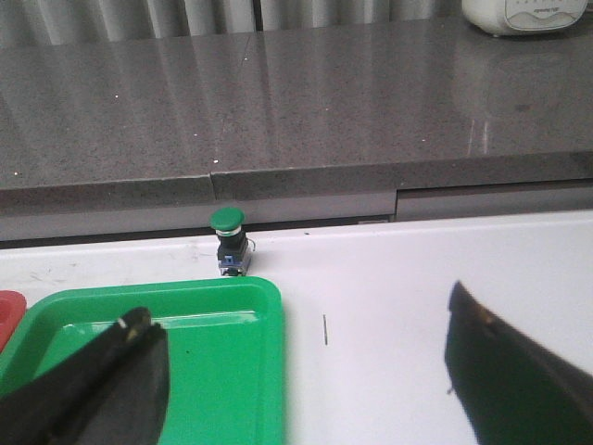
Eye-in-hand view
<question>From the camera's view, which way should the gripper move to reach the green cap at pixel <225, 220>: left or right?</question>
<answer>Left</answer>
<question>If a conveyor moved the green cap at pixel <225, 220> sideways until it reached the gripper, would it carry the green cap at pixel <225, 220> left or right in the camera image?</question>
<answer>Right</answer>
